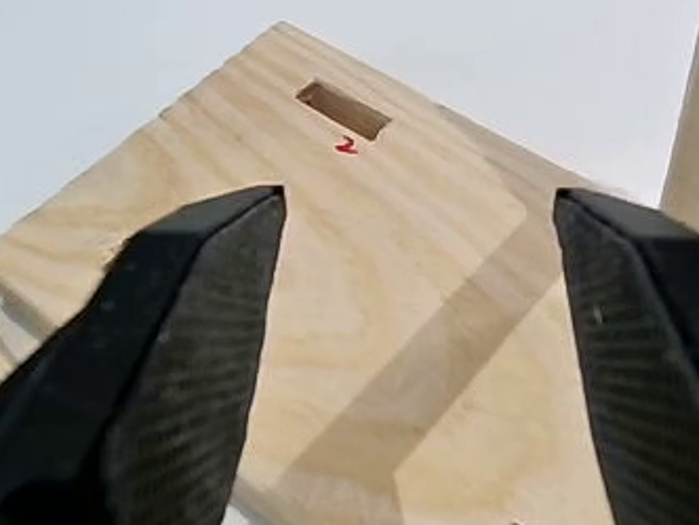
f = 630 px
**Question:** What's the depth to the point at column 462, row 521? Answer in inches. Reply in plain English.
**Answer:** The depth of the point at column 462, row 521 is 6 inches.

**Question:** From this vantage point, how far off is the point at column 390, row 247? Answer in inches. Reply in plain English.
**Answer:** The z-distance from the camera to the point at column 390, row 247 is 8 inches.

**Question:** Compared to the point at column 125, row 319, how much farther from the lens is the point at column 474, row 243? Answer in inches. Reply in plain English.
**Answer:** The point at column 474, row 243 sits deeper in the scene than the point at column 125, row 319, by 5 inches.

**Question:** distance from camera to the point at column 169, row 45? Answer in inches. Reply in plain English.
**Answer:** The point at column 169, row 45 sits 11 inches from the camera.

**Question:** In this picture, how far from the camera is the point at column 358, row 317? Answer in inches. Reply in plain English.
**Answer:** Measured from the camera, the point at column 358, row 317 is 7 inches away.

